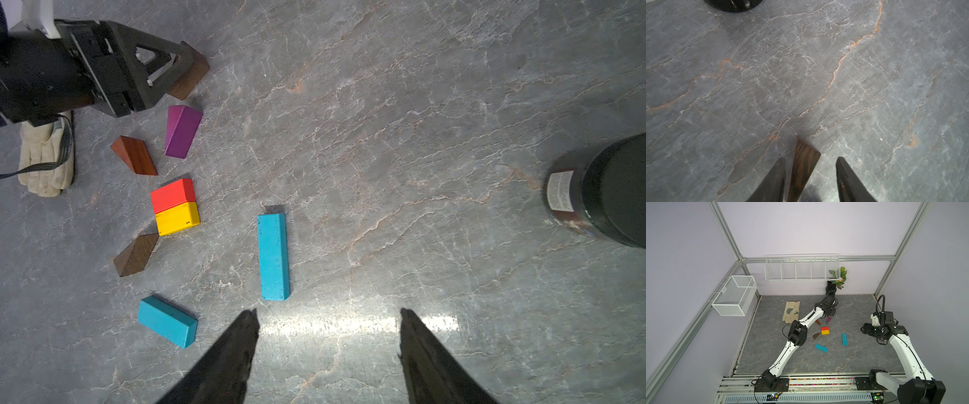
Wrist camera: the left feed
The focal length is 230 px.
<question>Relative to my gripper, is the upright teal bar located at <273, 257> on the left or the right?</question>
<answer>left</answer>
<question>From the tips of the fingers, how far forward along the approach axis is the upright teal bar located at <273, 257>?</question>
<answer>roughly 13.7 centimeters</answer>
